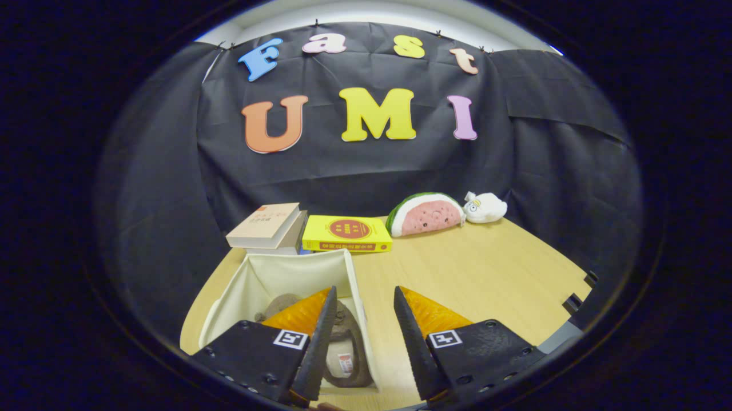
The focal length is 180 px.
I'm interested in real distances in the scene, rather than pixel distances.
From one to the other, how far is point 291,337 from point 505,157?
1.293m

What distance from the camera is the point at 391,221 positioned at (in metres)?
0.626

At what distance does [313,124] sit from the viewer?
0.738 meters

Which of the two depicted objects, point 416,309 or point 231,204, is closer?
point 416,309

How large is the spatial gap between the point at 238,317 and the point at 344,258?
21.9 centimetres

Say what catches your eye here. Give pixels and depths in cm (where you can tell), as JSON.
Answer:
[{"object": "shoe", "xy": [343, 336]}, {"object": "yellow book", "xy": [347, 234], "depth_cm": 54.1}, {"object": "open storage box", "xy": [286, 271], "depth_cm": 27.7}]

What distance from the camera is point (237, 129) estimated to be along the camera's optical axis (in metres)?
0.655

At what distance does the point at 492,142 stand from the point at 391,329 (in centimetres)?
117.0

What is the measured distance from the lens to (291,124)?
71.8 cm

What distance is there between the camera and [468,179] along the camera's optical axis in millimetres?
953

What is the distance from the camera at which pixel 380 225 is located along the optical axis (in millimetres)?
634

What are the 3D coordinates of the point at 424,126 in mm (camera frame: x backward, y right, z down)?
(-813, 264, -475)

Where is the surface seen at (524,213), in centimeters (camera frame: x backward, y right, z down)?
(-85.4, 96.1, 3.3)

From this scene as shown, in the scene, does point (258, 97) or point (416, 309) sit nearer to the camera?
point (416, 309)

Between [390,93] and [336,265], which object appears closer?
[336,265]

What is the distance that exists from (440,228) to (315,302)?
607mm

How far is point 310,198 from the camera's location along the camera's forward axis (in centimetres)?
84.2

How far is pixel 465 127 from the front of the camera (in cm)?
83.1
